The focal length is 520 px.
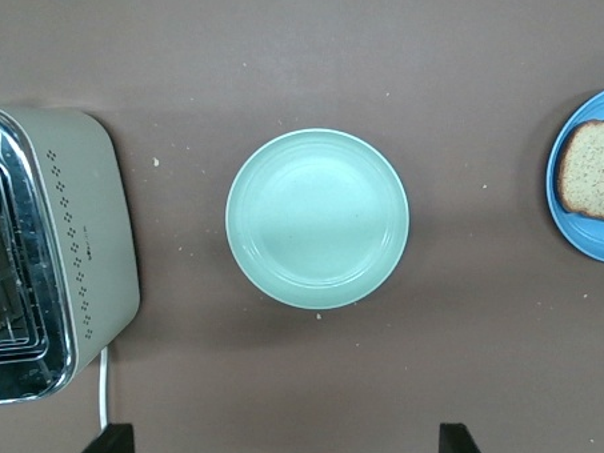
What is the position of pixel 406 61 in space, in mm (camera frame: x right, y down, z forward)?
(112, -176, 552)

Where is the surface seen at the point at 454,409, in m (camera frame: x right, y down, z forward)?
(0.188, 0.226, 0.623)

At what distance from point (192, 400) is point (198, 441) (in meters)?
0.057

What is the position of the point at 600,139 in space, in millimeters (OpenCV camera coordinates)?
(317, -93, 536)

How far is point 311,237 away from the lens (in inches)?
23.01

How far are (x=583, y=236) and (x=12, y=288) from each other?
575mm

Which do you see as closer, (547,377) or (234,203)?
(234,203)

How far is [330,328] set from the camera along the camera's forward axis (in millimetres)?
611

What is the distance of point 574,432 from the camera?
622 millimetres

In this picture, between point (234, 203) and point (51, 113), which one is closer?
point (51, 113)

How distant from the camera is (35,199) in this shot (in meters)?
0.411

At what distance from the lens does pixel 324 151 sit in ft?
1.837

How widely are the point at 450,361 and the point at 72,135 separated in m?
0.479

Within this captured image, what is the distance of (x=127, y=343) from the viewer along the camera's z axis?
0.625m

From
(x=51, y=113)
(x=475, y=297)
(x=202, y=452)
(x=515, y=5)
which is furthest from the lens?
(x=202, y=452)

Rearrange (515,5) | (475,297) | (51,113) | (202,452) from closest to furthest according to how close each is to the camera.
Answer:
(51,113)
(515,5)
(475,297)
(202,452)

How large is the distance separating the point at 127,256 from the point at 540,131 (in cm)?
47.3

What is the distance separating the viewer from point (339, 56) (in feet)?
1.818

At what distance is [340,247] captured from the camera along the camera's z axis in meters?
0.583

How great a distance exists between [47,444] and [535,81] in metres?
0.727

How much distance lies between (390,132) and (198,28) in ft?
0.764

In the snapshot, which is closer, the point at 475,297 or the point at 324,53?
the point at 324,53

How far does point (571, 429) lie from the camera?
2.039ft
